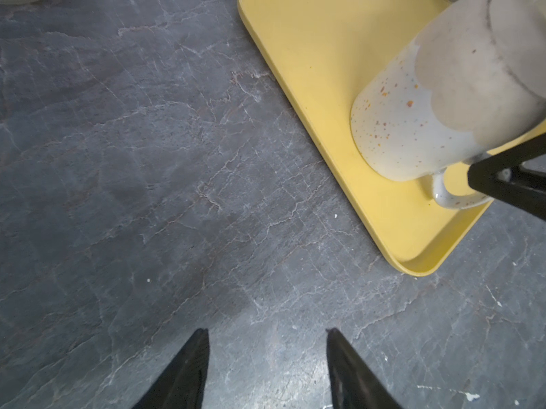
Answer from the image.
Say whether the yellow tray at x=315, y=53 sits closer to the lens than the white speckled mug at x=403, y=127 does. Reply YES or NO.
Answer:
NO
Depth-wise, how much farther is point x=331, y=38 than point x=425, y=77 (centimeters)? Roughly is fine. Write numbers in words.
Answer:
seven centimetres
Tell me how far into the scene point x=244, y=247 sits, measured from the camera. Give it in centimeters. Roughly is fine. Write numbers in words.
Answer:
sixteen centimetres
